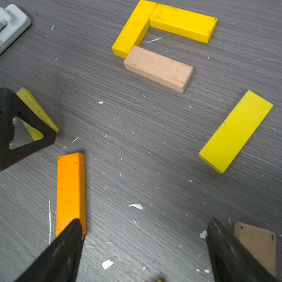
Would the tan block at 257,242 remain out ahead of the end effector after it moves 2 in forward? Nope
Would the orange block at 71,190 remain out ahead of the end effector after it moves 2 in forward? Yep
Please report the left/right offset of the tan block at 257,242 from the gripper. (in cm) Right 9.4 cm
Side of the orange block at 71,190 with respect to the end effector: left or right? Left
